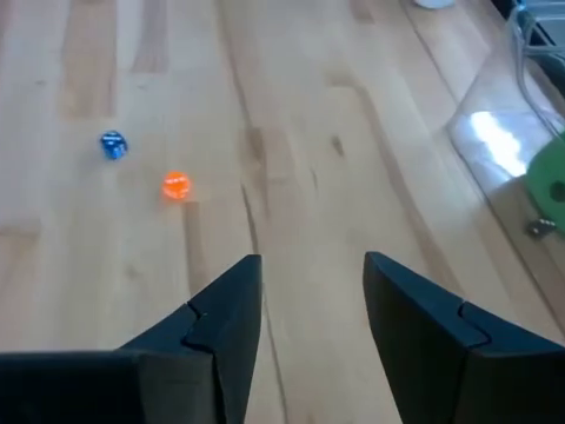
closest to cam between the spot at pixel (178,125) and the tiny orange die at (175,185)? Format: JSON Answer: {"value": "tiny orange die at (175,185)"}
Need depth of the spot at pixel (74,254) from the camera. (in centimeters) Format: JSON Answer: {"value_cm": 23.5}
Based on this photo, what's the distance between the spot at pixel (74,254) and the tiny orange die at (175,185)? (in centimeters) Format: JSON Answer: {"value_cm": 7.5}
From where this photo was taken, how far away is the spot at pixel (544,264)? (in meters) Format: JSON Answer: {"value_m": 0.294}
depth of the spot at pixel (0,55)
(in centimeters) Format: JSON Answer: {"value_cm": 30.4}
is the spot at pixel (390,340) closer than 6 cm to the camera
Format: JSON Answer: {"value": false}
